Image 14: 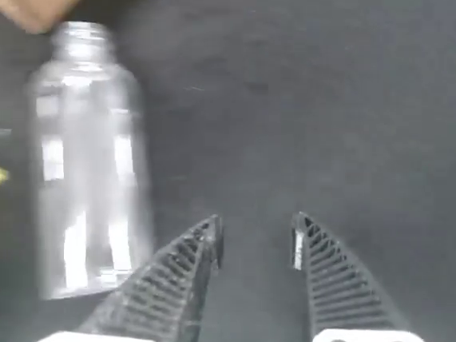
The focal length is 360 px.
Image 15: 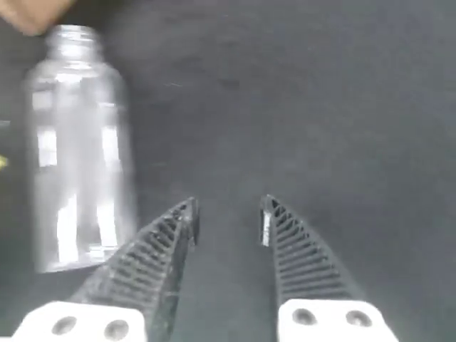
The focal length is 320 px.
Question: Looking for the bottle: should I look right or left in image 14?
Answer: Left.

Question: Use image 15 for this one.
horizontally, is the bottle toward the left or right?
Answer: Left.

